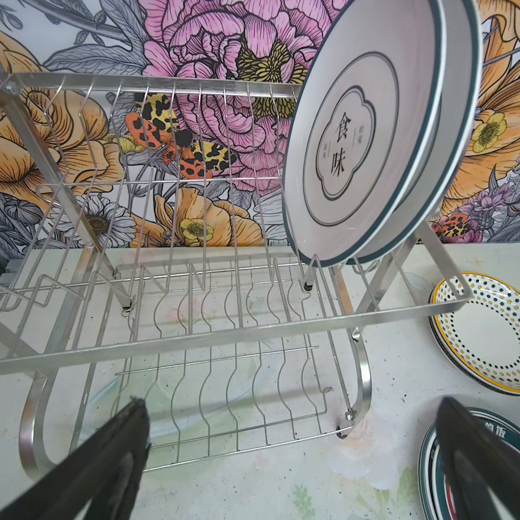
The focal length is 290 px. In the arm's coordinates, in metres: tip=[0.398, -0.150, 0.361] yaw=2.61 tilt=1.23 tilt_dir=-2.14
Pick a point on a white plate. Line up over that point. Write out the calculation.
White plate: pixel (462, 73)
Going straight down, the gripper lands at: (256, 515)
Error right in the picture ≈ 0.072 m
Error up in the picture ≈ 0.119 m
Picture right, in the arm's axes = (cos(yaw), sin(yaw)) = (cos(2.61), sin(2.61)) = (-0.862, 0.507)
Picture up, in the arm's axes = (-sin(yaw), cos(yaw)) = (-0.507, -0.862)
Move = error right · picture right + error up · picture up = 0.072 · (-0.862, 0.507) + 0.119 · (-0.507, -0.862) = (-0.122, -0.066) m
Goal = tip + move = (0.398, -0.150) + (-0.122, -0.066) = (0.276, -0.216) m
Distance to move = √((-0.122)² + (-0.066)²) = 0.139 m
Already lined up (within 0.02 m)? 0.139 ≥ 0.02, so no
